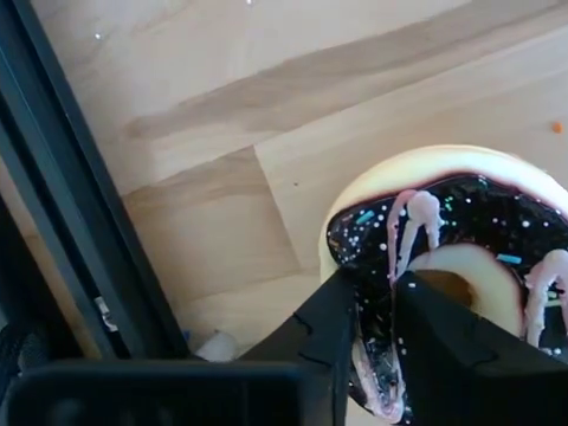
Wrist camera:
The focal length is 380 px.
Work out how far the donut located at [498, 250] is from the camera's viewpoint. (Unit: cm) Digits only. 8.6
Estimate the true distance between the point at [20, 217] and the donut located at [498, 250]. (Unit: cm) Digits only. 16.7
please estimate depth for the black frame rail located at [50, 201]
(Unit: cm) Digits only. 13.1
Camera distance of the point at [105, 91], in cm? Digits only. 12.8
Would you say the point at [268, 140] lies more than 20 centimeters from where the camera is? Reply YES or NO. NO
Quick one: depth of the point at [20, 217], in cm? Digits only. 15.7
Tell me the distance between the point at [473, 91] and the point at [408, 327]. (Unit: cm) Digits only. 6.5
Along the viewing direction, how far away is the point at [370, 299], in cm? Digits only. 9.6
